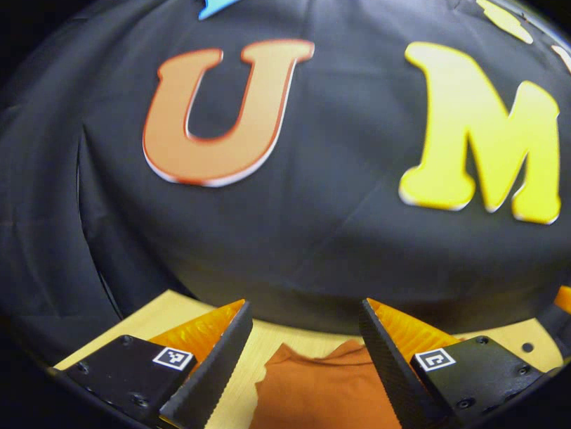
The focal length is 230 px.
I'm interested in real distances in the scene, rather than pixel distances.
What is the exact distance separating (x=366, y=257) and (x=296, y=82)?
282mm

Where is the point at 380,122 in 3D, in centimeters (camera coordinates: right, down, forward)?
(11.3, -12.9, 23.6)

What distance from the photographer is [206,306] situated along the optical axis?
0.48 meters

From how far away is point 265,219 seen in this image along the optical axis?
0.991 feet

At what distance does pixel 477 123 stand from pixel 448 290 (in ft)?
0.92

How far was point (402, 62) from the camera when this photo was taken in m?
0.21

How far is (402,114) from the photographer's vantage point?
0.737ft

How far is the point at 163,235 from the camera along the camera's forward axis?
1.220ft

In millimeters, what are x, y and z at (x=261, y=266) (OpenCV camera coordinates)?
(-37, 87, 326)

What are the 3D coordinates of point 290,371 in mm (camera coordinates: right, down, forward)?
(-2, 313, 305)

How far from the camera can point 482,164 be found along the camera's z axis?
20.3 centimetres

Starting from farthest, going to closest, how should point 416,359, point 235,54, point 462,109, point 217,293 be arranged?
point 217,293, point 235,54, point 462,109, point 416,359

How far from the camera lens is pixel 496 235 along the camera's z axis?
0.21m

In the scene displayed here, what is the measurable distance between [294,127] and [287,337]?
42.5 centimetres

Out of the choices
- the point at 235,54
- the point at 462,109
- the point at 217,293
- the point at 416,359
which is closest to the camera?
the point at 416,359

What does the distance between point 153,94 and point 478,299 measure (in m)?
0.72

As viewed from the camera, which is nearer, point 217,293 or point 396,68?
point 396,68

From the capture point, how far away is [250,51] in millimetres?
258

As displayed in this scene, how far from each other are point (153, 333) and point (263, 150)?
18.56 inches

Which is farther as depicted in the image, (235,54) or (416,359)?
(235,54)

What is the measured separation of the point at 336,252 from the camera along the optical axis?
288 mm

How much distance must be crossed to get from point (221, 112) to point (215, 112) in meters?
0.01

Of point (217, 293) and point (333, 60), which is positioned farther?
point (217, 293)
